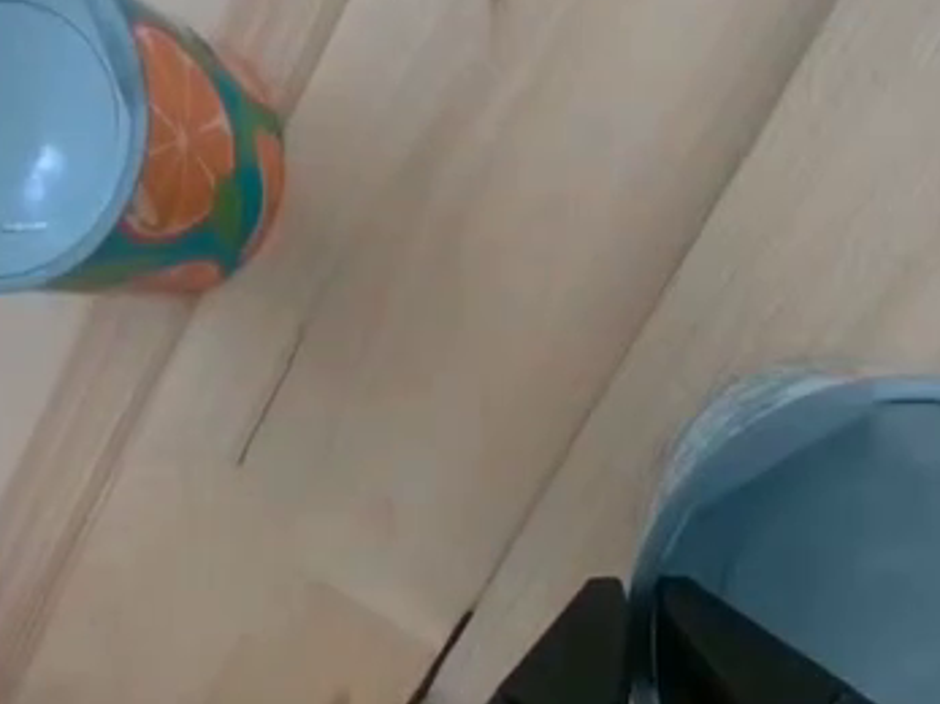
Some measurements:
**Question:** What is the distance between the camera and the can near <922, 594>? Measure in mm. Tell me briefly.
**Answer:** Roughly 112 mm.

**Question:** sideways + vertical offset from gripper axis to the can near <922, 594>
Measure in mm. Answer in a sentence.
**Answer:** Jog 35 mm right and 2 mm up.

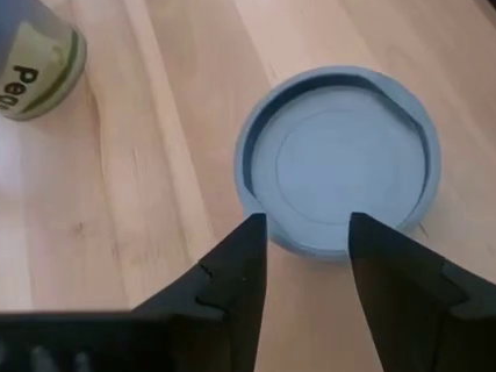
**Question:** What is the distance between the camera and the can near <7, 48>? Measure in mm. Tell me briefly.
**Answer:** Roughly 180 mm.

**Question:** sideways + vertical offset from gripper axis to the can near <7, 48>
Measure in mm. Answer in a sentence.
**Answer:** Jog 141 mm left and 47 mm up.

